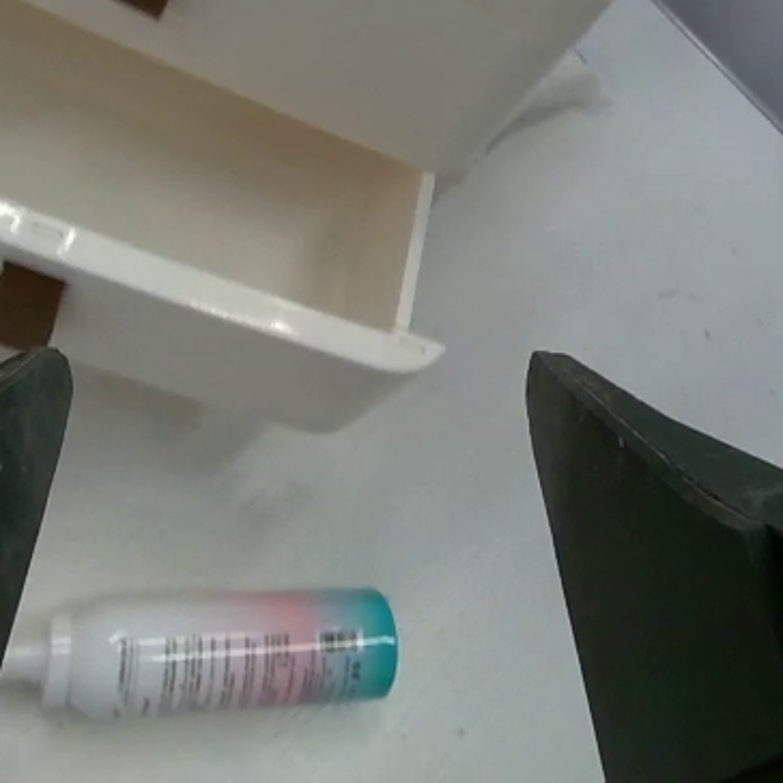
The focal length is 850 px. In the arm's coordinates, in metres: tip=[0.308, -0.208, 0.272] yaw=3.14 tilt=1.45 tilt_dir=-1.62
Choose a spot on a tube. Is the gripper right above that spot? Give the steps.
Tube: at (207, 655)
Where the gripper would land: (116, 600)
Offset right in the picture ~ 0.035 m
Offset up in the picture ~ -0.019 m
Picture right, in the arm's axes = (cos(yaw), sin(yaw)) = (cos(3.14), sin(3.14)) = (-1.000, 0.002)
Picture up, in the arm's axes = (-sin(yaw), cos(yaw)) = (-0.002, -1.000)
Move = offset right * picture right + offset up * picture up = 0.035 * (-1.000, 0.002) + (-0.019) * (-0.002, -1.000) = (-0.035, 0.019) m
Goal = tip + move = (0.308, -0.208) + (-0.035, 0.019) = (0.273, -0.189) m
Distance to move = sqrt((-0.035)**2 + 0.019**2) = 0.040 m
Lined up (within 0.02 m)? 0.040 >= 0.02, so no
